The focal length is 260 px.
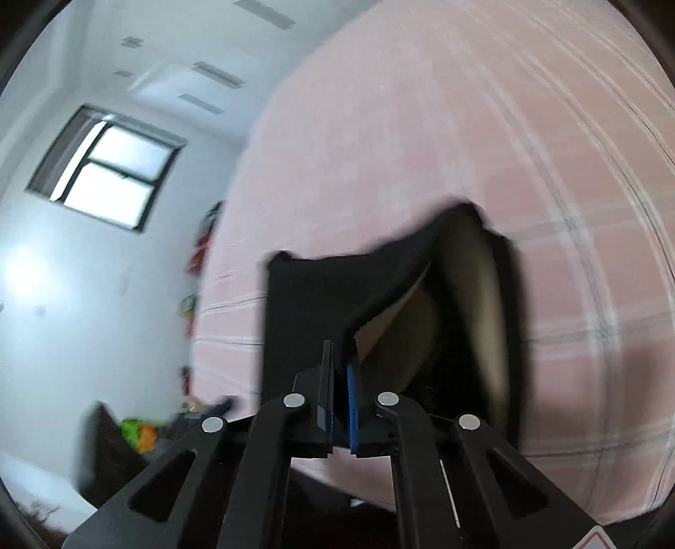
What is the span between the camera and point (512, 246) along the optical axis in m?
0.185

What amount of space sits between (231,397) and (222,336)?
0.170 m

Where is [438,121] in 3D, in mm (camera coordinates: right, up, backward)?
(129, 207, -273)

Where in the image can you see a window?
[110, 168]

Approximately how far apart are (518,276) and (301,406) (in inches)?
7.55

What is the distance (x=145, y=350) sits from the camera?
1712 mm

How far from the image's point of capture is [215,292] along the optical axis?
72.6cm

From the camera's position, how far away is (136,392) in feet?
5.159

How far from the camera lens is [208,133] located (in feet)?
7.562

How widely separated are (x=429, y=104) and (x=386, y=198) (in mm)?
163

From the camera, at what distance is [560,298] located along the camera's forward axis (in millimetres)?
145

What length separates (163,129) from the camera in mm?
1940

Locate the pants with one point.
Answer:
(320,304)

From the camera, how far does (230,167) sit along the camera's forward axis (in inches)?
98.28

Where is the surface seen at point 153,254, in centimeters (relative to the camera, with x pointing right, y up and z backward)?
(-162.2, 24.4, -186.7)

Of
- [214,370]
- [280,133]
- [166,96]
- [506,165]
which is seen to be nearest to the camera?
[506,165]

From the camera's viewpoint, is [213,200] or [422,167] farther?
[213,200]

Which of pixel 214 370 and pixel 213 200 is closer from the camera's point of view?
pixel 214 370

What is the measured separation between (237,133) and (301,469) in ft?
9.759
